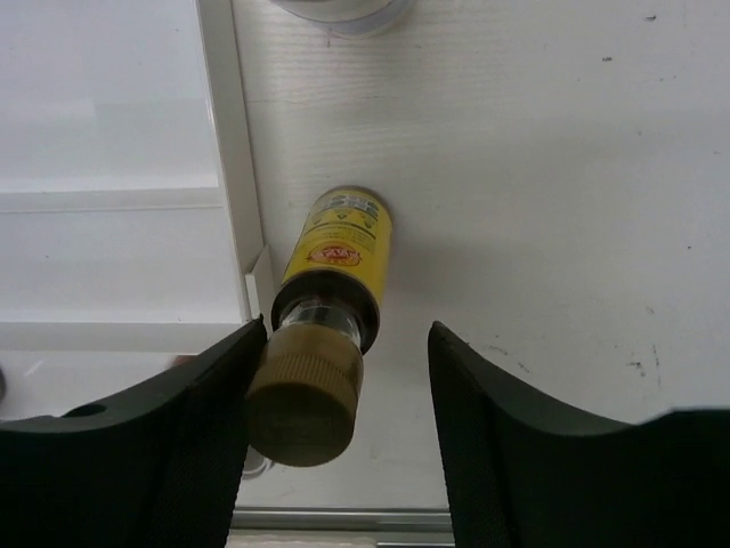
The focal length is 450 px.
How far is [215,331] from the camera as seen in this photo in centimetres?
26.6

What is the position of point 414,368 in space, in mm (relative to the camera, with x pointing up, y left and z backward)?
(-54, -31, -279)

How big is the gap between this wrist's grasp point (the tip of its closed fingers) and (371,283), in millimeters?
18

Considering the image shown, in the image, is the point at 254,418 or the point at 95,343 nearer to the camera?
the point at 254,418

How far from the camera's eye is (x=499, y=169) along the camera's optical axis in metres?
0.224

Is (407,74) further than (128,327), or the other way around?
(128,327)

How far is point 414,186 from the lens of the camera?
0.230 m

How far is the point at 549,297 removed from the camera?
0.252m

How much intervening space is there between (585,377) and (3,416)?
392 millimetres

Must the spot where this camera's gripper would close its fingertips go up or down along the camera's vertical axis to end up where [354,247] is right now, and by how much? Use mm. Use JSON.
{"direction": "up", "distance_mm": 29}

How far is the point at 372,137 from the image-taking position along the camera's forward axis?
0.723 feet

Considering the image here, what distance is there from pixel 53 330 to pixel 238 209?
16.3cm

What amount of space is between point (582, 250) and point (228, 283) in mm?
196

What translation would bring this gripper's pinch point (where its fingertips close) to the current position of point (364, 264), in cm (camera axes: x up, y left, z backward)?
(2.2, -0.6, -0.7)

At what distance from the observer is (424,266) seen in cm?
24.9

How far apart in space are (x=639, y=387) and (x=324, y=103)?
0.823 ft

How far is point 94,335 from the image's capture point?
0.274 metres

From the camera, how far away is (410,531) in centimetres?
34.9

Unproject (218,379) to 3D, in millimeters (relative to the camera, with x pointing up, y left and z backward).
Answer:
(-22, 33, -100)

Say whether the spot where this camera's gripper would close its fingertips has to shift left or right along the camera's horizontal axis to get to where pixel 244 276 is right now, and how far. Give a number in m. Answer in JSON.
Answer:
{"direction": "left", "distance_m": 0.052}

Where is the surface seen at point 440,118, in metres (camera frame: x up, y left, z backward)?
(0.078, -0.036, -0.215)

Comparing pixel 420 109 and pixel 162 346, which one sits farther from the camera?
pixel 162 346

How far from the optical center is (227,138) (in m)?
0.198

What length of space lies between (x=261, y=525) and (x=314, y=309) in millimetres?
302

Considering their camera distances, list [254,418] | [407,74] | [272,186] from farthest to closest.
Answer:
[272,186]
[407,74]
[254,418]

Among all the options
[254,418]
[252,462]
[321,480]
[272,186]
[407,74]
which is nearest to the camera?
[254,418]

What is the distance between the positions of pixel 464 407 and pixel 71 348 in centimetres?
28.0
